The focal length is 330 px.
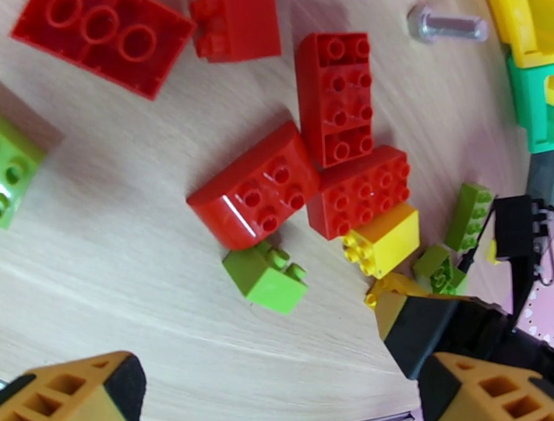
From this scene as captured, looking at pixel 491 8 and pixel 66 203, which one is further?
pixel 491 8

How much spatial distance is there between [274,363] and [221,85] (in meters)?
0.198

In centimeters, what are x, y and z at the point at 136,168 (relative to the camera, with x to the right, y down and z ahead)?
(-6.0, -1.8, 13.0)

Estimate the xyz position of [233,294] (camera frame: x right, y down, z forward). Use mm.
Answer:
(-25, 48, 184)

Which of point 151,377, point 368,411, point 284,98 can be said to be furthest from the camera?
point 368,411

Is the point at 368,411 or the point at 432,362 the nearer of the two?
the point at 432,362

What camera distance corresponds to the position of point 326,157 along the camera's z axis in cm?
15.3

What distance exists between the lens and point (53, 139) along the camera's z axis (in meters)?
0.106

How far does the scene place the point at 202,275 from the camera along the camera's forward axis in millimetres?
168

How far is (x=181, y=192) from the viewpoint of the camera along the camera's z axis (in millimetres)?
145

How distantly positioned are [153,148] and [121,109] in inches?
0.88

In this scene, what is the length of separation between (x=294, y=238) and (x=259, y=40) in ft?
0.377

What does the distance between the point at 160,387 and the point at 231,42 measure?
8.15 inches

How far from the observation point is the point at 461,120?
0.228 m

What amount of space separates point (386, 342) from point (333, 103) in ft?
0.508

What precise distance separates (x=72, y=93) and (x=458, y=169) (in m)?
0.282

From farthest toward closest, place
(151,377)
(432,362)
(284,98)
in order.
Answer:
(151,377)
(284,98)
(432,362)

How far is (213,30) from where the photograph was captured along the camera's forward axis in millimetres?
102

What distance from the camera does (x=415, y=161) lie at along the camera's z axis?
217mm

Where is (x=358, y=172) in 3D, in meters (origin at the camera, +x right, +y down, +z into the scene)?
(0.043, -0.020, 0.168)

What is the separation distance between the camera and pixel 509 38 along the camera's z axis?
19.1 centimetres

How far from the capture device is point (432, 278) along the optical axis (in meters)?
0.254

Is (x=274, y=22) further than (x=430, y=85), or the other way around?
(x=430, y=85)
